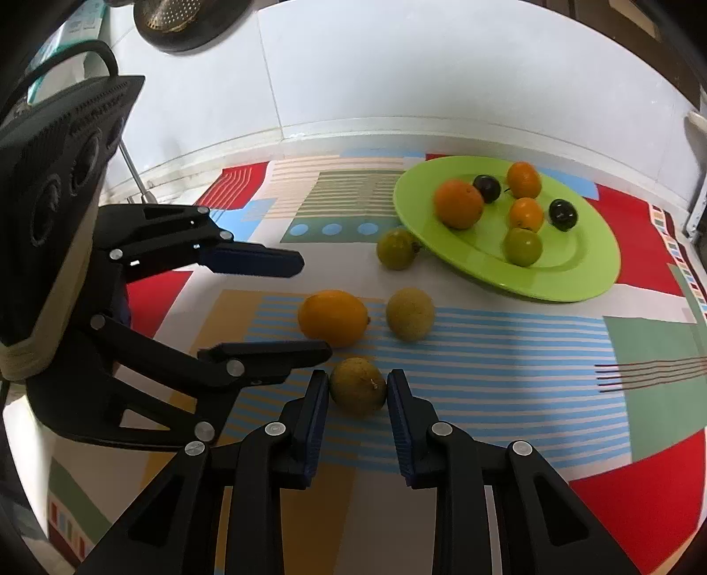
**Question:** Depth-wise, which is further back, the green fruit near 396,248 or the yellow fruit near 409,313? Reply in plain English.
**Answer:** In terms of distance to the camera, between the green fruit near 396,248 and the yellow fruit near 409,313 the larger belongs to the green fruit.

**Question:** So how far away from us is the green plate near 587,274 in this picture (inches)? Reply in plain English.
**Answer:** The green plate near 587,274 sits 5.8 in from the camera.

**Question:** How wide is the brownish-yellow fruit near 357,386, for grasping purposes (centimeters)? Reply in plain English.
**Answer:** The brownish-yellow fruit near 357,386 has a width of 2.4 cm.

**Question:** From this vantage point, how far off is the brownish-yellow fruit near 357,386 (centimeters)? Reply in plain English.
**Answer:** The brownish-yellow fruit near 357,386 is at a depth of 10.9 cm.

